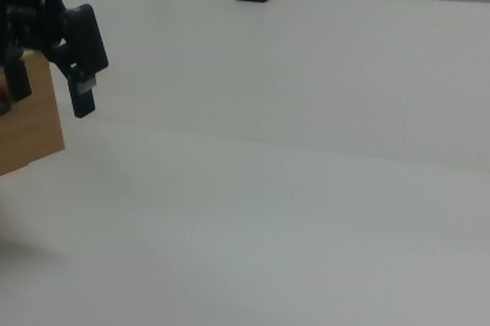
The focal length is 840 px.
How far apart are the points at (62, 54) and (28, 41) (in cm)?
4.2
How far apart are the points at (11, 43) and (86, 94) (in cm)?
9.7
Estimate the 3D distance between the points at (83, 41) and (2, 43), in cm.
10.3
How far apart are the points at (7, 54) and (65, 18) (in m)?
0.11
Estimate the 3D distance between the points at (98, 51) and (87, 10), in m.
0.04
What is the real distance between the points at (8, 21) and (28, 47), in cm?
3.0
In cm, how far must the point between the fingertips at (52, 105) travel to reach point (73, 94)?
5.5
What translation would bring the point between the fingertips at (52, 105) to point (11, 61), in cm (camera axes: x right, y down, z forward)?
-4.1, -4.3, 0.8
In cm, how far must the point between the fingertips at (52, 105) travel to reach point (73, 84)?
6.1
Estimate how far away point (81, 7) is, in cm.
71.3
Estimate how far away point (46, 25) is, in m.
0.73
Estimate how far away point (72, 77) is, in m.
0.74
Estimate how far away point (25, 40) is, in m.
0.76
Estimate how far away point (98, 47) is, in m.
0.73
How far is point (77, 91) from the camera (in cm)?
75.2
